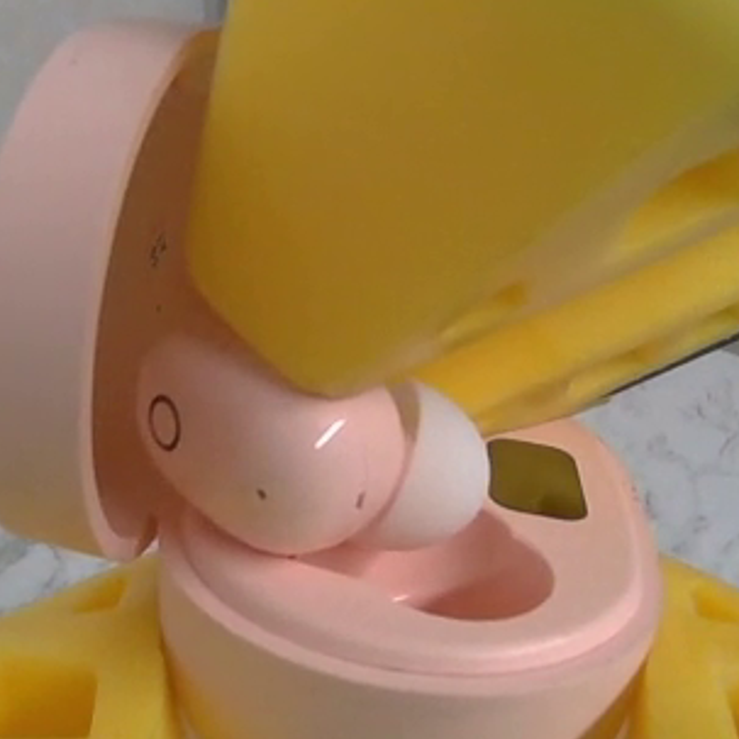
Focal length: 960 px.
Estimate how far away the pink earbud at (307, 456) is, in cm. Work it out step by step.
True size ≈ 1.1 cm
Endpoints: (285, 553), (321, 399)
Size in pixels = √((321 - 285)² + (553 - 399)²) = 158 px
Distance = focal length × true size / size in pixels = 960 × 1.1 / 158 = 6.7 cm
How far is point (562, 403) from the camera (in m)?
0.094
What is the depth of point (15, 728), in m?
0.070
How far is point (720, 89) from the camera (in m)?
0.042
